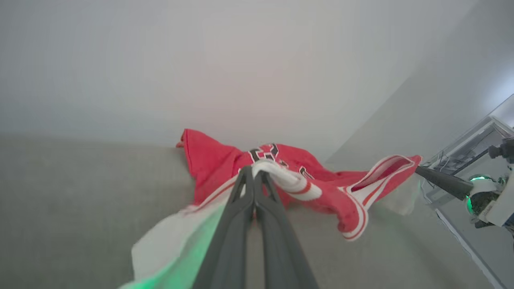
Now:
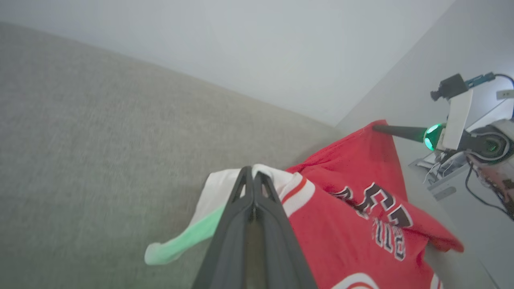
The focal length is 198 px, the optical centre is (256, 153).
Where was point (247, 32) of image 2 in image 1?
[228, 95]
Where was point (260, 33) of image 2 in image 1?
[243, 95]
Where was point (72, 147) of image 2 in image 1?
out of view
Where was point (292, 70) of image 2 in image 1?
[282, 125]
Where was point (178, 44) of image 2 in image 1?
[145, 115]
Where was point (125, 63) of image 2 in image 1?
[51, 204]
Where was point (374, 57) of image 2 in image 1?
[369, 103]
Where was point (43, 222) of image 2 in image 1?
out of view
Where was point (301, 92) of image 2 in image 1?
[293, 145]
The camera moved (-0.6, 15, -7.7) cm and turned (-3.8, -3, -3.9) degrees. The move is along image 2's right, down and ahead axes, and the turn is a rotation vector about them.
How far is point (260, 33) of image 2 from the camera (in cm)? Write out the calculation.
In image 1: (243, 95)
Lens distortion: small
Corrected for the turn = (243, 95) rotated by (3.8, 3, 3.9) degrees = (258, 80)
Disparity in y = 80 - 33 = 47 px
Pixels from centre = 80 - 153 = -73 px
Depth = (focal length * move down - pixels from centre * move ahead) / disparity = (198 * 15 - (-73) * (-7.7)) / 47 = (2970 - 562.1) / 47 = 2407.9 / 47 = 51.2 cm
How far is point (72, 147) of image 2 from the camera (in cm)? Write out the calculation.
In image 1: out of view, so can't triangulate
Estimated depth ≈ 16.0 cm
